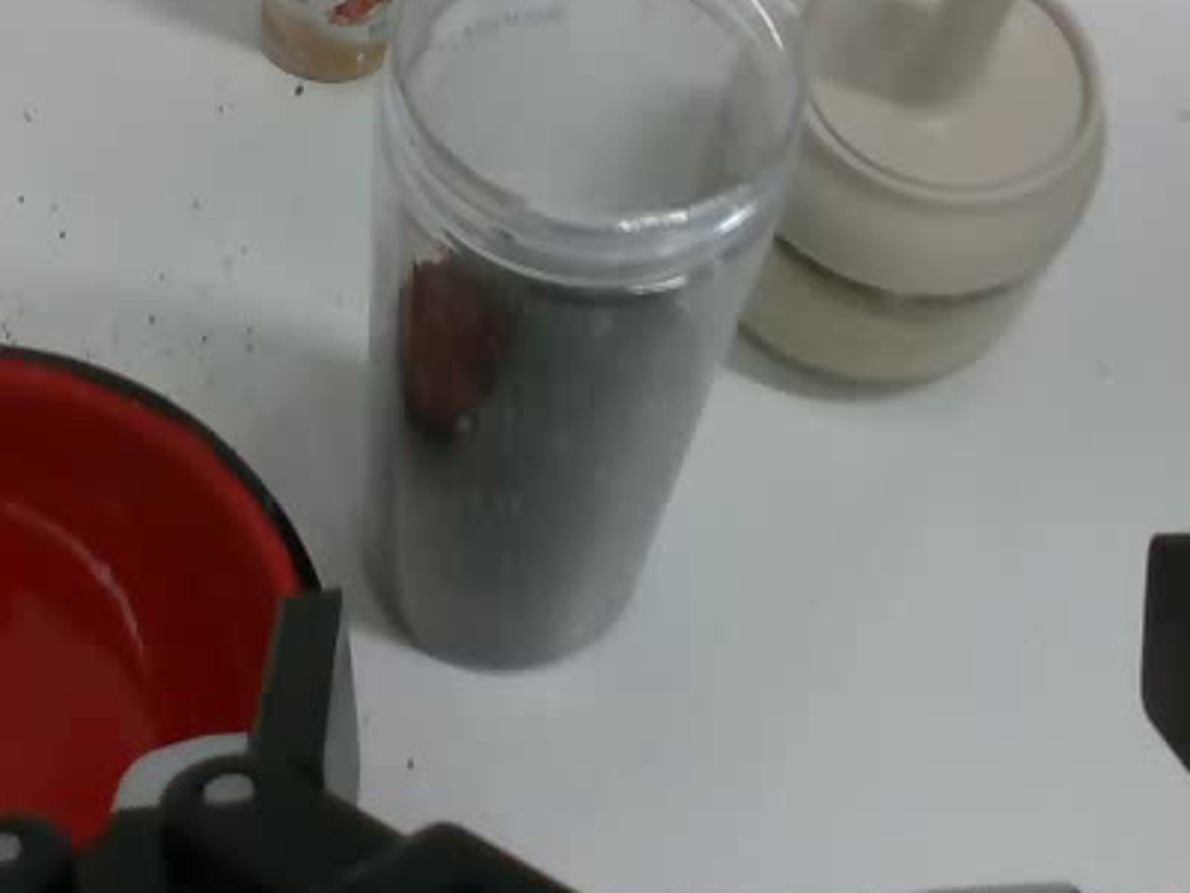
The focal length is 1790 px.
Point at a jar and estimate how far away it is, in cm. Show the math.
Location: (593, 78)
Edges: (375, 242), (736, 317)
Size in the image = √((736 - 375)² + (317 - 242)²) = 369 px
True size ≈ 5.9 cm
Distance from the camera = focal length · true size / size in the image = 1790 · 5.9 / 369 = 28.6 cm
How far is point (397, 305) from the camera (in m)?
0.294
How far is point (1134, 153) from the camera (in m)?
0.479
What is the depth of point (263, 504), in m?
0.351
